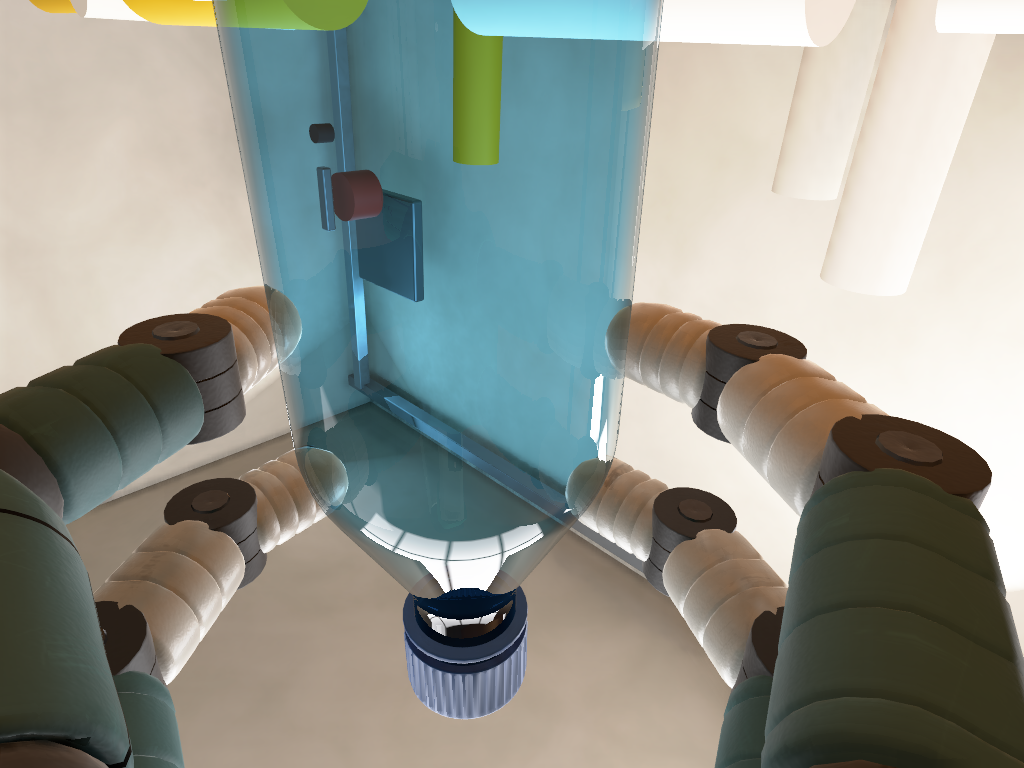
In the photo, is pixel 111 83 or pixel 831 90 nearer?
pixel 831 90

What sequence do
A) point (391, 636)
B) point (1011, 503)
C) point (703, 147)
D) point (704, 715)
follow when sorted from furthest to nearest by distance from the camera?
point (391, 636) > point (704, 715) > point (703, 147) > point (1011, 503)

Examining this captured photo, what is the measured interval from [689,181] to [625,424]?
70.9cm

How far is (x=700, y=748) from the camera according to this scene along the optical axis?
1526 mm

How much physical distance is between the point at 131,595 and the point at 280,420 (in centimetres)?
266.8

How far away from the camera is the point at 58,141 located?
1.764 m

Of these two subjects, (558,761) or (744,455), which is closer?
(744,455)

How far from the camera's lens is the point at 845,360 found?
1374 mm

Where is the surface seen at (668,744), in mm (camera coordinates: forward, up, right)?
(1531, -868, 377)

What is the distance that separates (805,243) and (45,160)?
1.984 metres

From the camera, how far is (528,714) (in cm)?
158.4

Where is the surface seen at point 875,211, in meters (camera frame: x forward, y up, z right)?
(0.762, 0.207, 0.435)

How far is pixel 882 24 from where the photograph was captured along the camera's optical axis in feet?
2.701

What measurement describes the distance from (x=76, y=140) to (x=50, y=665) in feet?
7.311

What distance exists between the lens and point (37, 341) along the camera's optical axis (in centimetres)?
189.9

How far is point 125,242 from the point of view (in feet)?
6.470

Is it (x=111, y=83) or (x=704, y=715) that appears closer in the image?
(x=704, y=715)

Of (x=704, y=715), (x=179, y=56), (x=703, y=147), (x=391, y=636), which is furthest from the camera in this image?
(x=179, y=56)

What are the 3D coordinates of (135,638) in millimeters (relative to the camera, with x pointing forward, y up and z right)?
(92, -37, -54)

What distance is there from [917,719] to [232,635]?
2000mm

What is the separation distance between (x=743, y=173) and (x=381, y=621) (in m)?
1.503

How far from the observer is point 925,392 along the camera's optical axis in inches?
50.50

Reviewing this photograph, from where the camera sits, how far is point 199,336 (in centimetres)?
9.9
